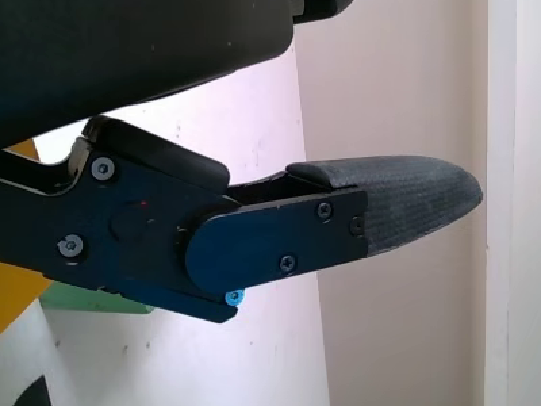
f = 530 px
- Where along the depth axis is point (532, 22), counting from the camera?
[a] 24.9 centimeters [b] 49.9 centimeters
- b
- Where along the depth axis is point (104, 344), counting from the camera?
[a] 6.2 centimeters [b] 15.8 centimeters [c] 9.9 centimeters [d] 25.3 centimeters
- d
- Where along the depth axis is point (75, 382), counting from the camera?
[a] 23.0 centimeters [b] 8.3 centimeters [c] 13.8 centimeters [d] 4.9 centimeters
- a
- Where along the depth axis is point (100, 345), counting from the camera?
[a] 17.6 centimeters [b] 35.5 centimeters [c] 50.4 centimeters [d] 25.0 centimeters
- d
